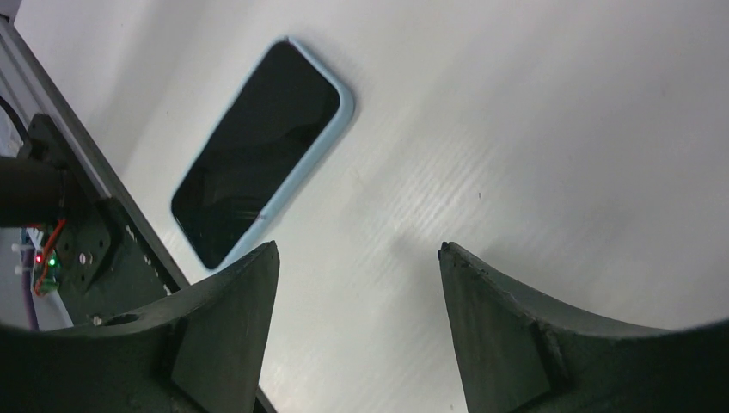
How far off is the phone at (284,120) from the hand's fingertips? 0.108 meters
